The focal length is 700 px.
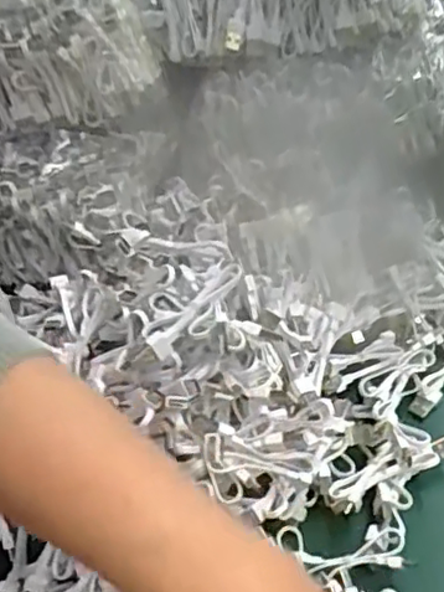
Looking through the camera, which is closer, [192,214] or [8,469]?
[8,469]

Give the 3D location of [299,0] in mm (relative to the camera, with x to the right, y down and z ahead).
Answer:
(61, -222, 557)

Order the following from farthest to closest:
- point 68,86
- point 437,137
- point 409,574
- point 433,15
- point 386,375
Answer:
1. point 433,15
2. point 437,137
3. point 68,86
4. point 386,375
5. point 409,574

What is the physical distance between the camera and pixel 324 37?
0.584 metres

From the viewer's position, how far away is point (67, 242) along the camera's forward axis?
1.735ft

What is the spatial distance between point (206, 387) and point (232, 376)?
16 mm

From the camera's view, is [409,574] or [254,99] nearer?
[409,574]

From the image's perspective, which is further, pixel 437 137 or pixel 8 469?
pixel 437 137

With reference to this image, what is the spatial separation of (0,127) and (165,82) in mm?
130

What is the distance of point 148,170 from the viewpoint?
568 mm

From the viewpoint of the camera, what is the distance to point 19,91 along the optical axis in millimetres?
524

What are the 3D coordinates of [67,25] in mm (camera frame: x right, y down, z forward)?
(-100, -177, 502)

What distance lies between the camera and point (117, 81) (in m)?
0.538

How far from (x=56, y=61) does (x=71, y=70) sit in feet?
0.037

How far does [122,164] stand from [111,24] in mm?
94

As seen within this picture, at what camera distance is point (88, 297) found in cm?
42.9

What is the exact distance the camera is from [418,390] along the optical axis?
0.440m

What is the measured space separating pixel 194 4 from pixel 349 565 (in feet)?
1.368

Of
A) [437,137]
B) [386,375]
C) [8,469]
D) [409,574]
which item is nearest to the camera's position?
[8,469]

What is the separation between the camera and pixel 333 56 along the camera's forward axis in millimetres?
595

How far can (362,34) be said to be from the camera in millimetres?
583

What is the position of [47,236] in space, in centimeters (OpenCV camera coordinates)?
(-12.3, -4.0, 52.9)

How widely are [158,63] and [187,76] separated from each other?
1.04 inches
